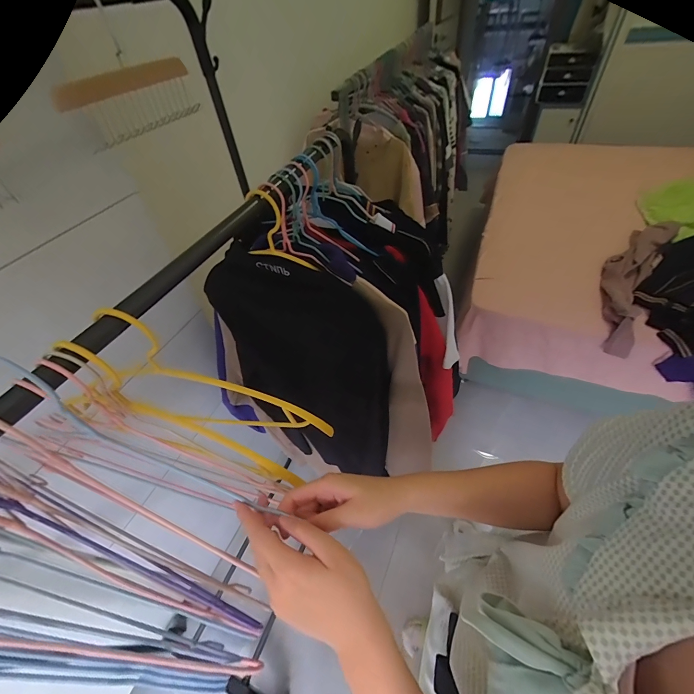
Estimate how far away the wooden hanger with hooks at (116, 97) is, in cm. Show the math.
Edges: (56, 110), (186, 68)
True size ≈ 23.0 cm
Size in the image = √((186 - 56)² + (110 - 68)²) = 137 px
Focal length ≈ 320 px
Distance = focal length · true size / size in the image = 320 · 23.0 / 137 = 53.7 cm
